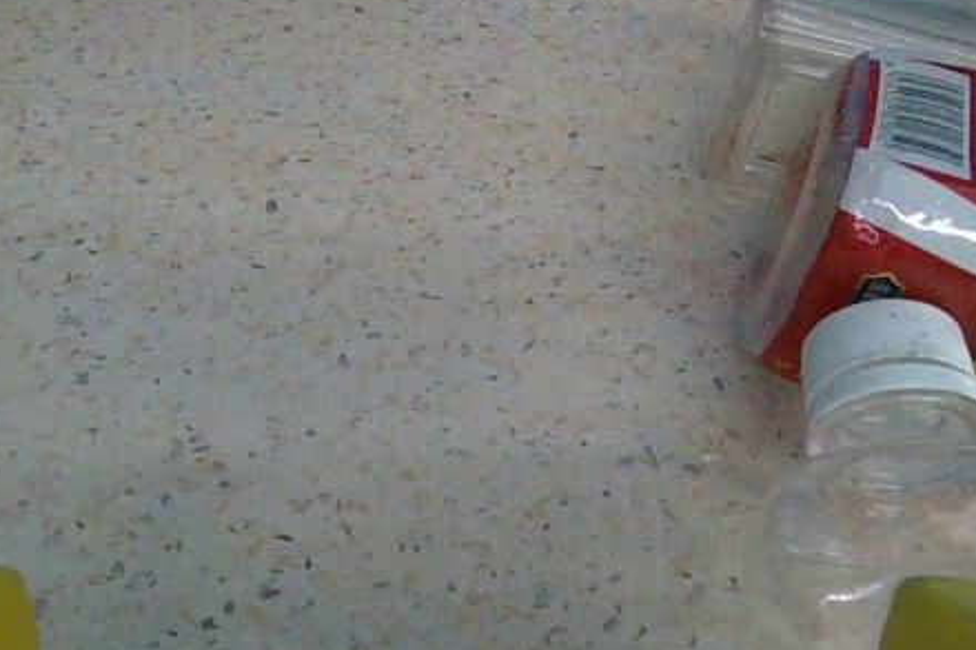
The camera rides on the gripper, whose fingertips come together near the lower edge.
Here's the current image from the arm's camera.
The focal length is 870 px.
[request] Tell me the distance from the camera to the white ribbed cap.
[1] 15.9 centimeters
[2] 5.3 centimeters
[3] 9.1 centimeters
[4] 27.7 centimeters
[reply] 1
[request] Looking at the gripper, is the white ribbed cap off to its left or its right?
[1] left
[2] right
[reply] 2
